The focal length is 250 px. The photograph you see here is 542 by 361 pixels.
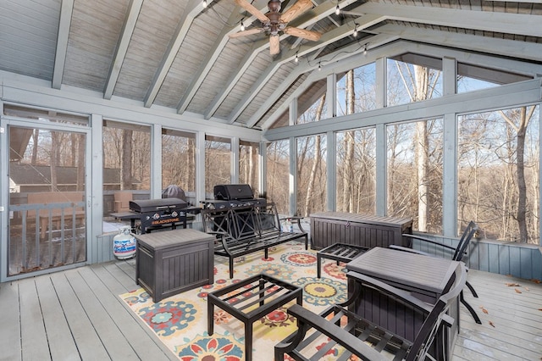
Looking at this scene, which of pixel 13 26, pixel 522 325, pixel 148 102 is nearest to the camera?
pixel 522 325

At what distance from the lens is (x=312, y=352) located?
6.61 feet

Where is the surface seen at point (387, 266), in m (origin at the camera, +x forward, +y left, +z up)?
(2.10, -0.98, -0.72)

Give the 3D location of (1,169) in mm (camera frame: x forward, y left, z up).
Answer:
(3432, 3704, 145)

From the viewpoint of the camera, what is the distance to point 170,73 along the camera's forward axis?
4.66 meters

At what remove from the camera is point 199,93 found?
532cm

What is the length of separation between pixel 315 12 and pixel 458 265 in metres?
3.85

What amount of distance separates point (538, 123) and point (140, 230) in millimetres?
6237

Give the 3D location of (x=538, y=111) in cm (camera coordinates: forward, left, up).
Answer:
(344, -368, 95)

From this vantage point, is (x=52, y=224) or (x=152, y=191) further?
(x=152, y=191)

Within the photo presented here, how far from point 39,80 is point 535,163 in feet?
23.9

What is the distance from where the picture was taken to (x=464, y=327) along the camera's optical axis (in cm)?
237

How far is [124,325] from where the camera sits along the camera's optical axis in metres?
2.39

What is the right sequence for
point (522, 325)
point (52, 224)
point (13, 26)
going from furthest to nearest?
point (52, 224) → point (13, 26) → point (522, 325)

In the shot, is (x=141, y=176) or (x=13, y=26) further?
(x=141, y=176)

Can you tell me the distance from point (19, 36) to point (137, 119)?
1.80 meters

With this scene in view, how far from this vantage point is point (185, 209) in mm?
4535

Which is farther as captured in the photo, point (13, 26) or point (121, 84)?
point (121, 84)

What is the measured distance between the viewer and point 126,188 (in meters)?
4.61

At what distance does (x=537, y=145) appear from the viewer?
3.43 m

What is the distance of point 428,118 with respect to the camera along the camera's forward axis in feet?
14.1

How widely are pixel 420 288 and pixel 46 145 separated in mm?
5104

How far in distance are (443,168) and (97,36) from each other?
226 inches
